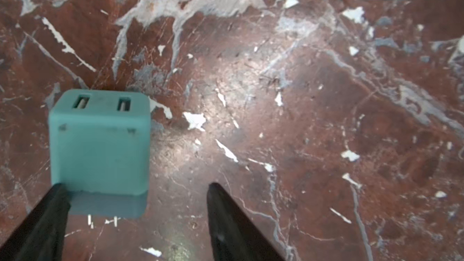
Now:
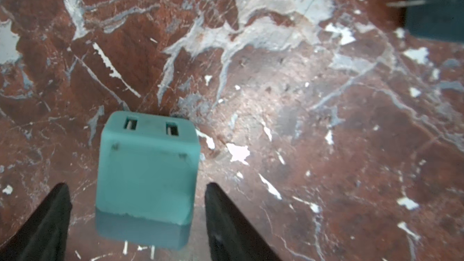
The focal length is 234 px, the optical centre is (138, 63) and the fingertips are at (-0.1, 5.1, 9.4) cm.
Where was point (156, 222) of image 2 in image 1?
[112, 195]
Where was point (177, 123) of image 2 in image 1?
[130, 97]
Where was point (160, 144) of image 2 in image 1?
[108, 121]
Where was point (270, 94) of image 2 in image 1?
[221, 61]
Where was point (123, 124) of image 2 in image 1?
[74, 103]
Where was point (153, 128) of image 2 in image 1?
[104, 105]
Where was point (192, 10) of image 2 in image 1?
out of view
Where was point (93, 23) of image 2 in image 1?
out of view
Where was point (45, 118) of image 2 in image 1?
out of view
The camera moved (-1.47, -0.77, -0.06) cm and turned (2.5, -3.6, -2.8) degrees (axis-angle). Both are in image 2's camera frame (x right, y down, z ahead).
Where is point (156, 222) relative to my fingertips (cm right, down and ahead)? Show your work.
In image 1: (112, 195)
Lens distortion: small
Without the rotation = (112, 195) rotated by (-2.5, 3.6, 2.8) degrees = (120, 207)
Disparity in x = 120 - 156 = -36 px
Pixels from centre = 120 - 138 = -18 px
Depth = (focal length * move right - pixels from centre * move ahead) / disparity = (234 * (-1.47) - (-18) * (-0.06)) / (-36) = (-343.98 - 1.08) / (-36) = -345.06 / (-36) = 9.6 cm
Right of the camera: about 0.8 cm
Down from the camera: about 6.1 cm
Offset = (right, down, depth) - fingertips = (0.8, 6.1, 9.6) - (-0.1, 5.1, 9.4) = (0.9, 1.0, 0.2) cm
Between the fingers? yes
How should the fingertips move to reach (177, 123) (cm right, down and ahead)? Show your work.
In image 1: (130, 97)
Lens distortion: small
Without the rotation = (130, 97) rotated by (-2.5, 3.6, 2.8) degrees = (143, 107)
Disparity in x = 143 - 177 = -34 px
Pixels from centre = 143 - 138 = 5 px
Depth = (focal length * move right - pixels from centre * move ahead) / disparity = (234 * (-1.47) - 5 * (-0.06)) / (-34) = (-343.98 - (-0.3)) / (-34) = -343.68 / (-34) = 10.1 cm
Right of the camera: about 1.7 cm
Down from the camera: about 2.4 cm
Offset = (right, down, depth) - fingertips = (1.7, 2.4, 10.1) - (-0.1, 5.1, 9.4) = (1.8, -2.7, 0.7) cm
Between the fingers? no
